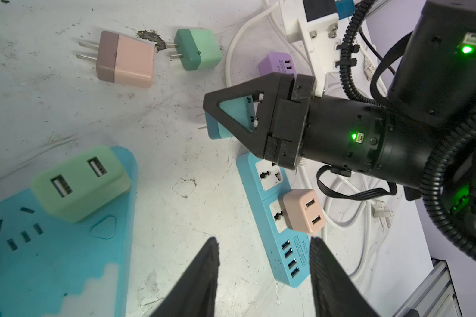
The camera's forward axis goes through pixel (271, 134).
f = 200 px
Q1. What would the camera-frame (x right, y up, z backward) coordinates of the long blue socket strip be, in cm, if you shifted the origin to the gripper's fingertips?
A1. [2.8, -9.9, -14.8]

